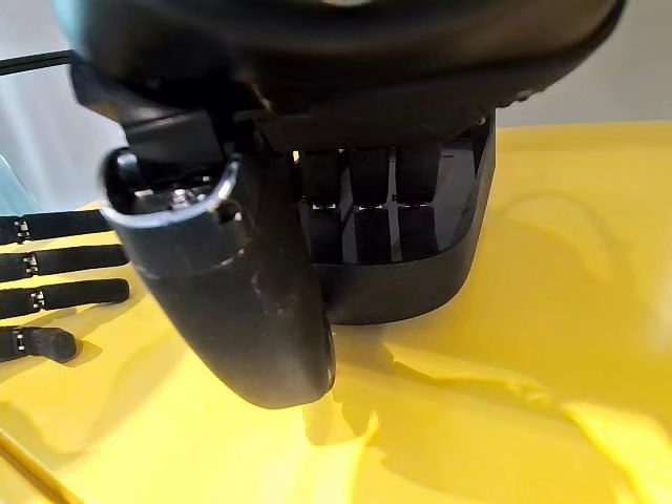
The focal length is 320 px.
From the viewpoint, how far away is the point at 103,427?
0.146 metres

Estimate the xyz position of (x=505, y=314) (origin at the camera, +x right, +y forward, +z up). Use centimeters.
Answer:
(7.8, 14.6, -2.4)

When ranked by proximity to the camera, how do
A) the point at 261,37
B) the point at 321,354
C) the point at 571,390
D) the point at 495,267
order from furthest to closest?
the point at 495,267, the point at 571,390, the point at 321,354, the point at 261,37

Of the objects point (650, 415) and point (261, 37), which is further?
point (650, 415)

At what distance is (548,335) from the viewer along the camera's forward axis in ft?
0.441

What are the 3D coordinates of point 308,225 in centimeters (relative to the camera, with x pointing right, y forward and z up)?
(-1.1, 12.5, 1.5)

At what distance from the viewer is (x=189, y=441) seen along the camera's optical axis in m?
0.133

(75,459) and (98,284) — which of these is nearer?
(75,459)

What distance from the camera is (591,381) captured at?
118 millimetres

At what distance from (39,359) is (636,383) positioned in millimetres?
291

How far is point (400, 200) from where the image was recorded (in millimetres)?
122

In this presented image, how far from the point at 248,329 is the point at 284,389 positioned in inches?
0.95

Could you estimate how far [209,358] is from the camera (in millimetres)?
74

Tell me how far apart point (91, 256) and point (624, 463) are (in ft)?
0.919

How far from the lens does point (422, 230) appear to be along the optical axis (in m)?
0.117

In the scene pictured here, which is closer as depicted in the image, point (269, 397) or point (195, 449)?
point (269, 397)

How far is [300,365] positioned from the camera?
0.260ft

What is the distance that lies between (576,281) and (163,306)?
0.571 feet

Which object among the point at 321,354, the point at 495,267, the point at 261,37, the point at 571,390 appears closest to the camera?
the point at 261,37

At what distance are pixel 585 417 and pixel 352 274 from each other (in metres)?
0.095

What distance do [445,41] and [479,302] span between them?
0.132 meters

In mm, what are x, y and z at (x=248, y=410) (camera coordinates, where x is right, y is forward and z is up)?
(-38, 137, -64)

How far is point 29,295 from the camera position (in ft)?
0.591
